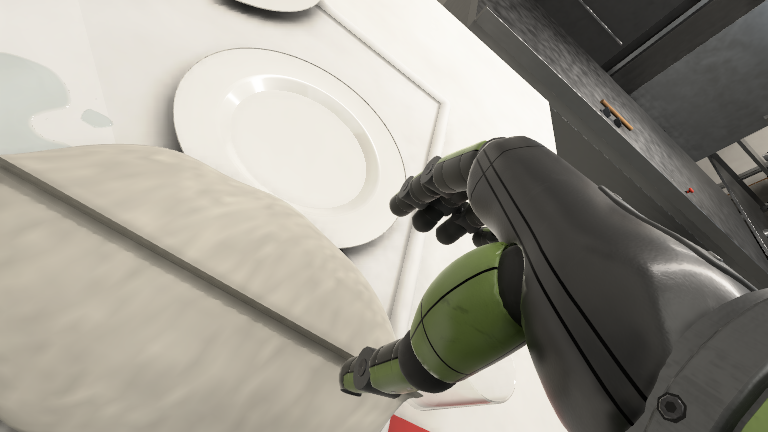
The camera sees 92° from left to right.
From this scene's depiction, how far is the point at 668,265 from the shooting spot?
0.07m

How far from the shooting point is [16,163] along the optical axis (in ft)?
0.77

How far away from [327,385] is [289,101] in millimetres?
338

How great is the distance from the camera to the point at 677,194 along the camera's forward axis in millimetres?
1663

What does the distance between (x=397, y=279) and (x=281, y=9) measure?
0.42m

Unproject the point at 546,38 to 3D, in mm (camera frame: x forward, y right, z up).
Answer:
(1878, 825, 901)

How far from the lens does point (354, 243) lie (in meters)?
0.40

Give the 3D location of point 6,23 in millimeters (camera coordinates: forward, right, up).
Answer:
(321, -327, 167)

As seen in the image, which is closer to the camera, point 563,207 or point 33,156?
point 563,207

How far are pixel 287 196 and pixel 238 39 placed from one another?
0.24 meters

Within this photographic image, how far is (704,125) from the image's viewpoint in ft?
8.72

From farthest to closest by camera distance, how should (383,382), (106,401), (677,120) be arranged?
1. (677,120)
2. (106,401)
3. (383,382)

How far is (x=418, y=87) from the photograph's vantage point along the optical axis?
67.9cm

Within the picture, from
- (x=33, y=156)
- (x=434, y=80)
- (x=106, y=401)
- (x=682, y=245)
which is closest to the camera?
(x=682, y=245)

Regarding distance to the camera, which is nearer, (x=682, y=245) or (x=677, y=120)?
(x=682, y=245)

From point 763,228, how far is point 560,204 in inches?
148.73

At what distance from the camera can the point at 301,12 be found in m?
0.59

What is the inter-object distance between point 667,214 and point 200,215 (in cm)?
212.8

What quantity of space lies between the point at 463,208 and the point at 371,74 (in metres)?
0.47

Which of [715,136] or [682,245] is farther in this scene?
[715,136]

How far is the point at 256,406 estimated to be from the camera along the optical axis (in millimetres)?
243

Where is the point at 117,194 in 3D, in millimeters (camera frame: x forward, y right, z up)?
(261, -188, 15)

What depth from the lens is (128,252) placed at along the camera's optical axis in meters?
0.24
